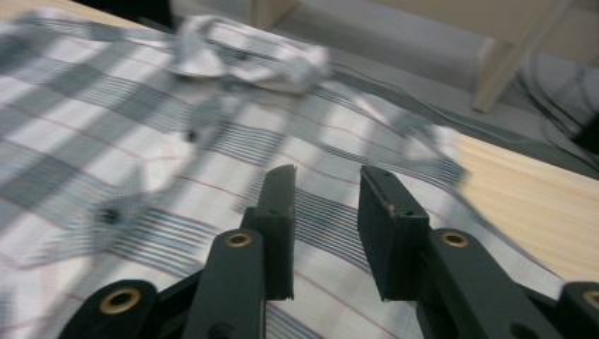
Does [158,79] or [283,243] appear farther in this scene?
[158,79]

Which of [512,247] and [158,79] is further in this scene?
[158,79]

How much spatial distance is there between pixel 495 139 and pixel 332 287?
1.456 m

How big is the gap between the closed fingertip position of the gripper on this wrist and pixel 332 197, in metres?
0.110

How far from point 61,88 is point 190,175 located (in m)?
0.162

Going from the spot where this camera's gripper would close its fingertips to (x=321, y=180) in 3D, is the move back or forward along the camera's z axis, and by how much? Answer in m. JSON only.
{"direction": "forward", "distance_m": 0.118}

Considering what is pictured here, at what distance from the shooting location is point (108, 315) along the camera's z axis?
52 mm

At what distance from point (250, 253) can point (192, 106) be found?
235mm

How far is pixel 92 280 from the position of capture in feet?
0.550

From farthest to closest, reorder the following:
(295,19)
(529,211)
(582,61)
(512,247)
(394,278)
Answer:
(295,19), (582,61), (529,211), (512,247), (394,278)

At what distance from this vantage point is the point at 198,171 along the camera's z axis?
0.227 metres

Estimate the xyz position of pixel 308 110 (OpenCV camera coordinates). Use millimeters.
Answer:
(8, -54, 280)

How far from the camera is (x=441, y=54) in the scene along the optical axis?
1.783 metres

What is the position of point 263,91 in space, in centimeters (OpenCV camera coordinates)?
(-3.3, -7.2, 28.2)

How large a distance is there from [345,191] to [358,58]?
1581 mm

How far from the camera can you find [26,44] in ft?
0.964

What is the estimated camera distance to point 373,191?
90 millimetres

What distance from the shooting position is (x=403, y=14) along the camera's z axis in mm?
2050

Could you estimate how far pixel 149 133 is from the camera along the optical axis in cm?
25.0

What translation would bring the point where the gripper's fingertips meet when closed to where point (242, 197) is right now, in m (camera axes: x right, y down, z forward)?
(-0.049, 0.013, 0.104)

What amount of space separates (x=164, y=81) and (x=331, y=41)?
5.286 feet

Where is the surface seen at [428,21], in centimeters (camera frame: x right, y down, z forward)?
(85.6, -98.1, 202.1)

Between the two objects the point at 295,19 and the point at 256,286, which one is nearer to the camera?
the point at 256,286

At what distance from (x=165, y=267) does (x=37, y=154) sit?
0.143 metres

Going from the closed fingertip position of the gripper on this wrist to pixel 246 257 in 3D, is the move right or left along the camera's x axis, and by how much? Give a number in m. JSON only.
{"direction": "left", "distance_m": 0.020}

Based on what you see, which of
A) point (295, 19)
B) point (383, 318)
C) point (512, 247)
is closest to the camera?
point (383, 318)

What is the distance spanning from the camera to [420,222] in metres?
0.074
